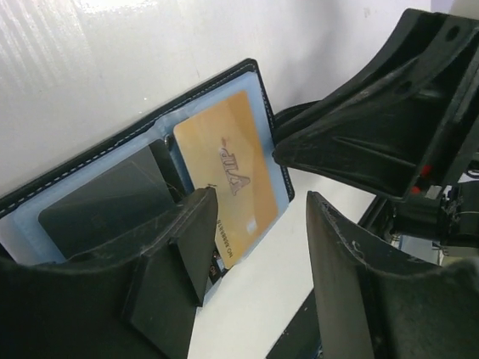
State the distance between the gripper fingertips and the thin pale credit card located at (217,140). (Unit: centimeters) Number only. 4.1
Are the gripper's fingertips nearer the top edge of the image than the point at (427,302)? yes
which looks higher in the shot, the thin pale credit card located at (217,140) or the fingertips the thin pale credit card located at (217,140)
